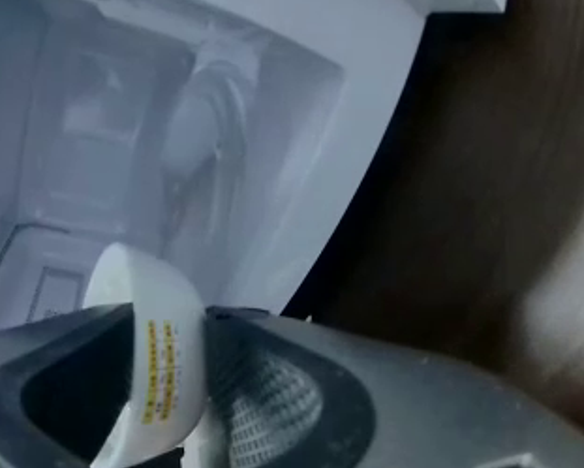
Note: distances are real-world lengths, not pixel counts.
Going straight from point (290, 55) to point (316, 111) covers 24 mm.
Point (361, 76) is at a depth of 98 mm.
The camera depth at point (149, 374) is 95 mm.
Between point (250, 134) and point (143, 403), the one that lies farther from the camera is point (250, 134).
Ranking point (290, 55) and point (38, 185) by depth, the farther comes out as point (38, 185).
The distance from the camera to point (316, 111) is 106 mm.
